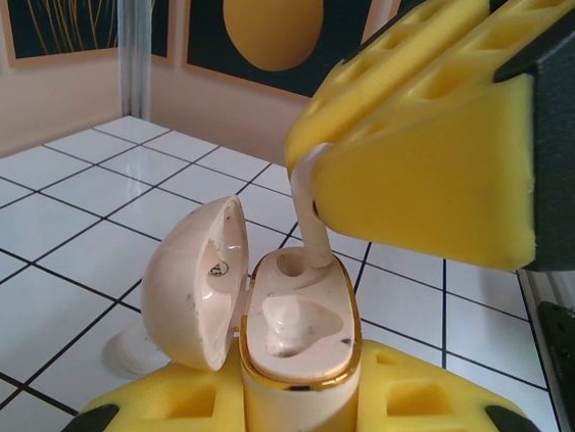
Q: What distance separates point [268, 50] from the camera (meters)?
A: 0.691 meters.
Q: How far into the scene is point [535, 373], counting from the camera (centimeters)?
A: 39.2 centimeters.
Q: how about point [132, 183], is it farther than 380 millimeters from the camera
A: Yes.
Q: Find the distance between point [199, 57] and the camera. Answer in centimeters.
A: 73.7 centimeters.
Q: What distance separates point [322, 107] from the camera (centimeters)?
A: 9.7 centimeters.
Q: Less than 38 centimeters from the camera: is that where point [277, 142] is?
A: No.
